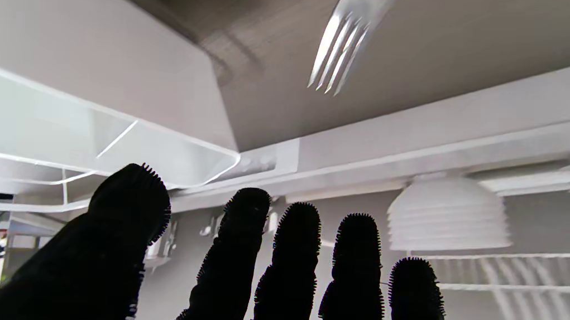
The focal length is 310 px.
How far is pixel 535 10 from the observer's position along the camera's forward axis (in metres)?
0.251

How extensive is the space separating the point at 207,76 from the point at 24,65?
124 millimetres

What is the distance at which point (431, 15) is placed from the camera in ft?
0.817

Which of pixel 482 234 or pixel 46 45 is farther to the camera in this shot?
pixel 482 234

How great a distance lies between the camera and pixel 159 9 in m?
0.217

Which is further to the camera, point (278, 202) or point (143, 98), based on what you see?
point (278, 202)

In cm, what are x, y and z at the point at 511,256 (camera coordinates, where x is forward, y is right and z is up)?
(29.3, 20.9, -9.0)

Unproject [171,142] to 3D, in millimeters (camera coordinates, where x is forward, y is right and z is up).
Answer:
(215, -82, 12)

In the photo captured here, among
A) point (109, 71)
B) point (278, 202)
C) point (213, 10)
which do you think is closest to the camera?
point (109, 71)

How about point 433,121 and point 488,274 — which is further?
point 433,121

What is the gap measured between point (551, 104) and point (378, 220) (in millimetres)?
200

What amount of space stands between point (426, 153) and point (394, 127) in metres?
0.055

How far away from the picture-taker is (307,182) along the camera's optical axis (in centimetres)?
44.2

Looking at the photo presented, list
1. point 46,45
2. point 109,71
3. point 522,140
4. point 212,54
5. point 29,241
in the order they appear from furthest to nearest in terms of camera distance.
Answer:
point 29,241, point 522,140, point 212,54, point 109,71, point 46,45

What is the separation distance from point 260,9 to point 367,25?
0.101 m

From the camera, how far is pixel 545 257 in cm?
28.1

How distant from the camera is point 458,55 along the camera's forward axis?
302mm

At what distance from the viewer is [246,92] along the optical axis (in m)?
0.340

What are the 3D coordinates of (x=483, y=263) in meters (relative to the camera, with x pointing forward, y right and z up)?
(0.301, 0.189, -0.100)

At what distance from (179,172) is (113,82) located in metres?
0.088

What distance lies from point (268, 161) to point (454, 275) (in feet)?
0.975

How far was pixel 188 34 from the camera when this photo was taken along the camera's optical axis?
245mm

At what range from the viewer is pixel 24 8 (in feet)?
0.377
